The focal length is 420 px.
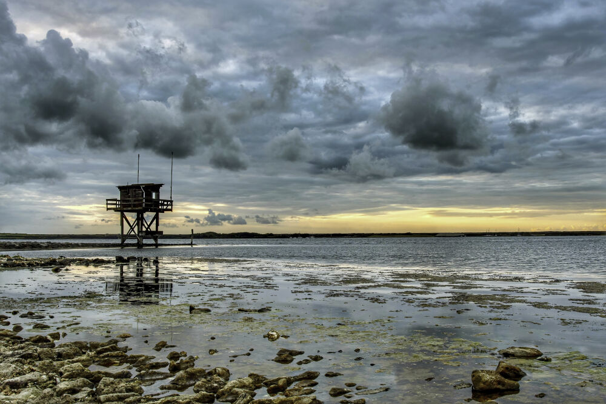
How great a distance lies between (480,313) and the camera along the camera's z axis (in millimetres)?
14680

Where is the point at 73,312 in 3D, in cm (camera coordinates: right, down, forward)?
(-804, 388, 1477)

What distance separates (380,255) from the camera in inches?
2456

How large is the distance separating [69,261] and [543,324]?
40544mm

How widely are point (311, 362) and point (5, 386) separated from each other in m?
5.63

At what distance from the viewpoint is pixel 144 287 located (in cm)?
2209

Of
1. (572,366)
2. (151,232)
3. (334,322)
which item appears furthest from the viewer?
(151,232)

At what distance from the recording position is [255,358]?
9477mm

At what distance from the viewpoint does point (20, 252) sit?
59250mm

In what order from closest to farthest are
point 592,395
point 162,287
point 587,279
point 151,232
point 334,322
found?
point 592,395 < point 334,322 < point 162,287 < point 587,279 < point 151,232

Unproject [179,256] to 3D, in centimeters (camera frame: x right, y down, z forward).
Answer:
(-1532, 678, 5206)

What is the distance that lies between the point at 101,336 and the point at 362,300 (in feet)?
33.5

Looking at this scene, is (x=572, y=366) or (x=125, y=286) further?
(x=125, y=286)

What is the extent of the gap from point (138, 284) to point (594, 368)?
21180mm

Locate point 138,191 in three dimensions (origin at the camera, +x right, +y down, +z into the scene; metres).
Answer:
(-25.69, -1.56, 65.75)

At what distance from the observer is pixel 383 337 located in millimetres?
11250

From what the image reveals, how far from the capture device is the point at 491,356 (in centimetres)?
950

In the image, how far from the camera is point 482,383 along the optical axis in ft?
24.5

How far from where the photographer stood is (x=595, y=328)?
12.2m

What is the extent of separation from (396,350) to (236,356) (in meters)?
3.74

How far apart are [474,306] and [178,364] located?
11919 mm

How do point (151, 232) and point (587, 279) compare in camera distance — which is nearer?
point (587, 279)

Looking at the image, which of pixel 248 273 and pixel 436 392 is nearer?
pixel 436 392
